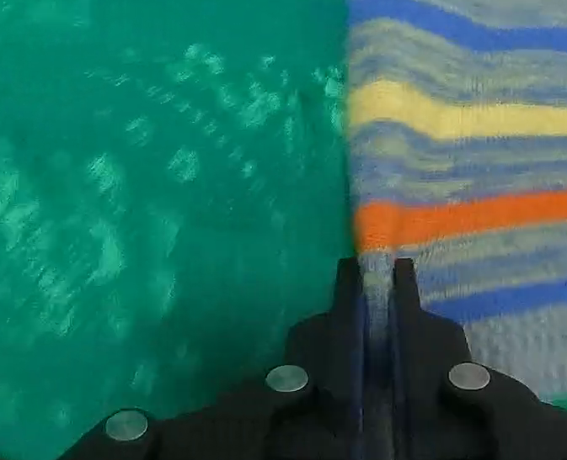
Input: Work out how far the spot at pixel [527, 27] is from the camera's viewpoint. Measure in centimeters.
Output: 13.9 centimeters
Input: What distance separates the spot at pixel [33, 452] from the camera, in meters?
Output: 0.123 meters
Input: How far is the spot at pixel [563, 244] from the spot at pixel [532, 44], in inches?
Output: 2.5 inches
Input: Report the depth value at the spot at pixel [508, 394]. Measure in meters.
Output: 0.074 meters
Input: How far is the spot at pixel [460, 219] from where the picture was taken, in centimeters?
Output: 13.1 centimeters
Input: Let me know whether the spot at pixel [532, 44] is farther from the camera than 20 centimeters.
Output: no
